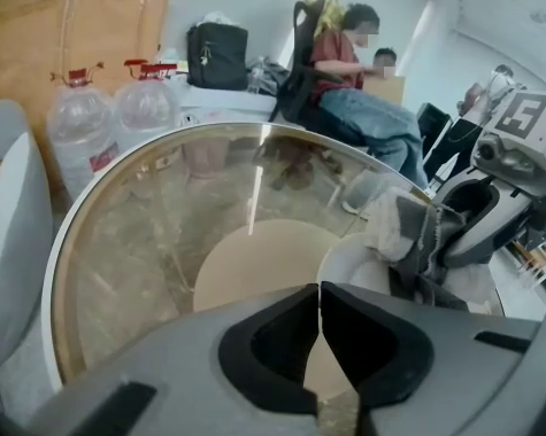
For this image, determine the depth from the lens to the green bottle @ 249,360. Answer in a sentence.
I don't see a green bottle.

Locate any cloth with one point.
406,232

